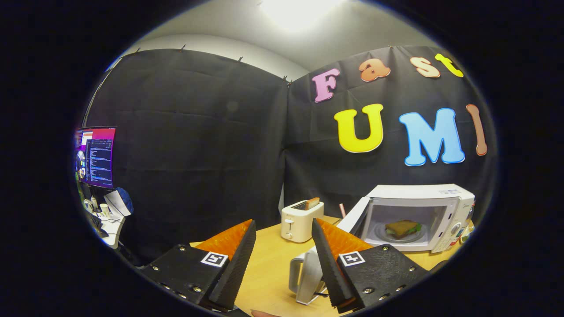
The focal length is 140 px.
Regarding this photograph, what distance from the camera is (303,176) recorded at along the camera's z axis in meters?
0.97

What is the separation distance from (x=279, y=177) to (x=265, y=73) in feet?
3.48

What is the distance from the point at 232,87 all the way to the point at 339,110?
2.486 feet

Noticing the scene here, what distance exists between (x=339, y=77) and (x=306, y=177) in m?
0.87

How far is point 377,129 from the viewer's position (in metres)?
0.61

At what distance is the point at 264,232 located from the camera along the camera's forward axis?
2.073ft

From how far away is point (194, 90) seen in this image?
2.212ft

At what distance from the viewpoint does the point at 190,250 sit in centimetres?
6.5

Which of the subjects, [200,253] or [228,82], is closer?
[200,253]

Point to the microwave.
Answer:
[423,211]

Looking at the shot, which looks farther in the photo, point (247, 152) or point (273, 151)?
point (273, 151)

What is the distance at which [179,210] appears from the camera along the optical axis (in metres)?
0.62

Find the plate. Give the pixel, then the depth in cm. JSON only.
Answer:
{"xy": [383, 235], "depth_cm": 37.0}

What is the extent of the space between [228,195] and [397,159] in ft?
3.13

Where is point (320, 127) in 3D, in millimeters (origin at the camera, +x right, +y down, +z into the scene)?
(227, -279, 894)

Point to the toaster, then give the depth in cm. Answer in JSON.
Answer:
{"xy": [302, 220], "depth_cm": 47.9}

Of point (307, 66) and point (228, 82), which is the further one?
point (307, 66)

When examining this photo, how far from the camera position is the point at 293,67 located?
1910 millimetres

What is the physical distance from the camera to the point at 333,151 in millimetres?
809

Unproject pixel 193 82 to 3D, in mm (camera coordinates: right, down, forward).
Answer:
(-615, -627, 663)
